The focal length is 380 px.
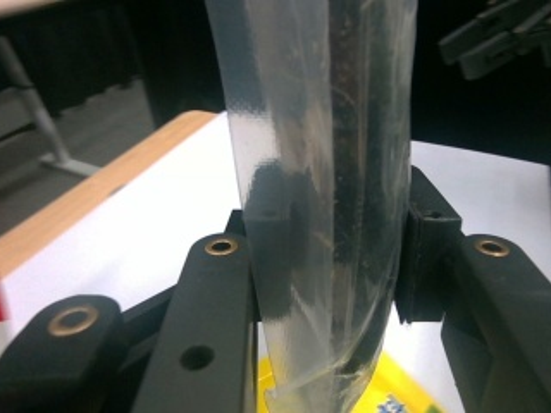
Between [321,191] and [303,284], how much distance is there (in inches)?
0.81

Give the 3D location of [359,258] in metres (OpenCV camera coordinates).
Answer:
(0.017, 0.011, 0.074)

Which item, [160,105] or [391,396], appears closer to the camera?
[391,396]

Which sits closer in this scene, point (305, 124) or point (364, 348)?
point (305, 124)

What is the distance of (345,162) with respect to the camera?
65 mm

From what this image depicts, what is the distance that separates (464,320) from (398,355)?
0.811 feet

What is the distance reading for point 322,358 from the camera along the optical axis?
0.270 ft

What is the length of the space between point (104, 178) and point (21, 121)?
4.778ft

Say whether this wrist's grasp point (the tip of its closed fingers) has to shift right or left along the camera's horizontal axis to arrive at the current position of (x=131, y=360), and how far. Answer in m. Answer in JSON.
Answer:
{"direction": "left", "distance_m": 0.039}

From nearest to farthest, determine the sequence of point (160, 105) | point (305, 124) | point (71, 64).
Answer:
point (305, 124) → point (160, 105) → point (71, 64)

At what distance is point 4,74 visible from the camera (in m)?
1.77

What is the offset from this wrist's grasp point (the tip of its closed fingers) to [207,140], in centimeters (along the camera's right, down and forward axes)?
(-11.8, -9.8, 48.3)

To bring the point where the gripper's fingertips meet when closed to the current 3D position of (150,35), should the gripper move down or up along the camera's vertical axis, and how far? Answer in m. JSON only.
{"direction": "up", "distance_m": 0.626}

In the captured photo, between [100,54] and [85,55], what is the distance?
0.11m

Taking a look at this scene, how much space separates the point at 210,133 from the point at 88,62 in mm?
2105

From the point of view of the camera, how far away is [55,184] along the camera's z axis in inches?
67.99

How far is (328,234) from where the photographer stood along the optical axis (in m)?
0.07

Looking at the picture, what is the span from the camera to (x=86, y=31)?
2.25 metres

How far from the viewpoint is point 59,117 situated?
231.2 cm

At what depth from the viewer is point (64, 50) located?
216.0 centimetres

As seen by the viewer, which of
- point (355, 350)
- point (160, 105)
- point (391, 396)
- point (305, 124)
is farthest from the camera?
point (160, 105)

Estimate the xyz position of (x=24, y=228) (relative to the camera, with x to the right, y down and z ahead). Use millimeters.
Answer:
(-304, 26, 483)

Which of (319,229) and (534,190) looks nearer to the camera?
(319,229)

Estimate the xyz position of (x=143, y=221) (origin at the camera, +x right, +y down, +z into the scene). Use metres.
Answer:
(-0.152, 0.017, 0.452)

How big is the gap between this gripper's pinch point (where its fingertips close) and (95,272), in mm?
354

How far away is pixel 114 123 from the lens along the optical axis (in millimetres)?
2231

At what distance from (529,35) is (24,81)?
80.88 inches
